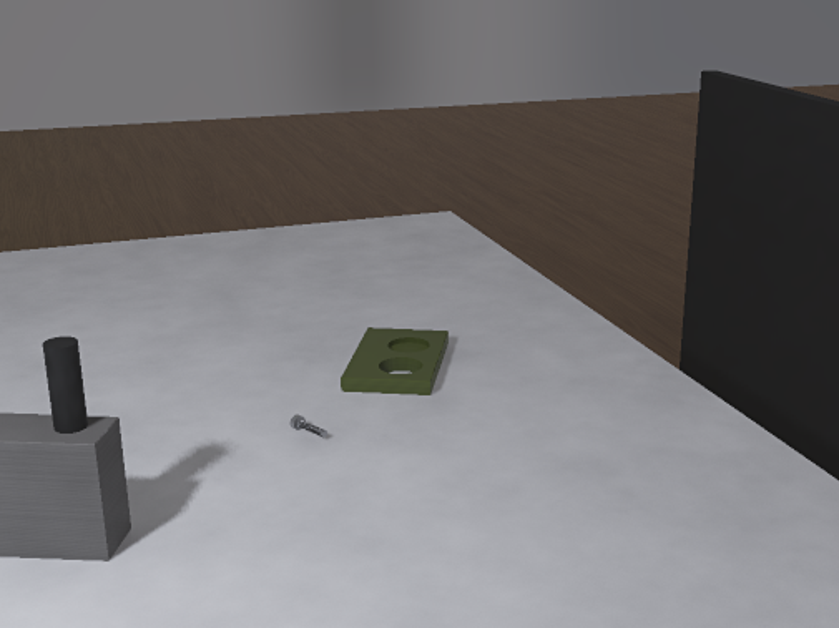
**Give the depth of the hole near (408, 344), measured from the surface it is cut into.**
0.004 metres.

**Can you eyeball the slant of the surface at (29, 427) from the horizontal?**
0°.

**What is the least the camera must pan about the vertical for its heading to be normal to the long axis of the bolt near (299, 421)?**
44°.

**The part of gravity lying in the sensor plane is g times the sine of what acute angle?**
70°.

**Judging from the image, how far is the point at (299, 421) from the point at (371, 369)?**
0.088 metres.

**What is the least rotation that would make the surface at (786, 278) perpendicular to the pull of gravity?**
90°.

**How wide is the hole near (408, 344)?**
0.032 metres.

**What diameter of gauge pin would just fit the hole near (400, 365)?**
0.032 metres.

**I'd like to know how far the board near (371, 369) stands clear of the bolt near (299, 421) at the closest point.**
0.059 metres.

